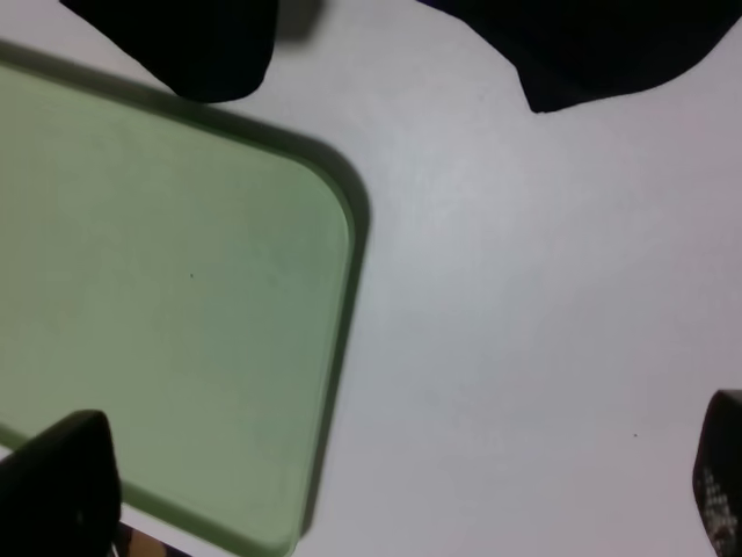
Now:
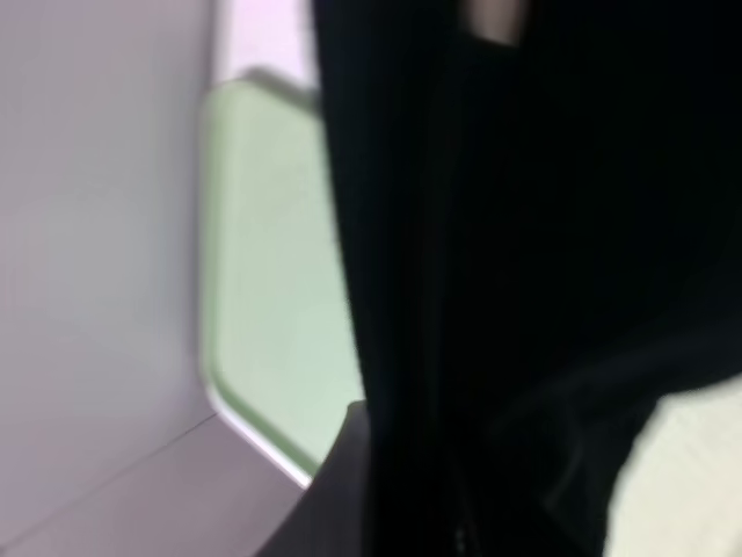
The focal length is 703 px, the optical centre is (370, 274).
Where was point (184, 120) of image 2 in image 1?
out of view
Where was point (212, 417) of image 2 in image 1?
out of view
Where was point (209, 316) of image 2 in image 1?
out of view
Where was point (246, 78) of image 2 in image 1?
out of view
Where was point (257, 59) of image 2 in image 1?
out of view
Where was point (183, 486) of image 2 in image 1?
out of view
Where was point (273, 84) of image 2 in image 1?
out of view
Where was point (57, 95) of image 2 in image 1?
out of view
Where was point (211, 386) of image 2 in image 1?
out of view
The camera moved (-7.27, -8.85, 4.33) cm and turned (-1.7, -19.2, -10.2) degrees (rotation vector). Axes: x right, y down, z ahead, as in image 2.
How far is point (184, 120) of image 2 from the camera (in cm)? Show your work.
Match in image 1: out of view, so can't triangulate
Estimated depth ~ 45.2 cm
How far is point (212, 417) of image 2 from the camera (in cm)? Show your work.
Match in image 1: out of view, so can't triangulate
Estimated depth ~ 68.2 cm
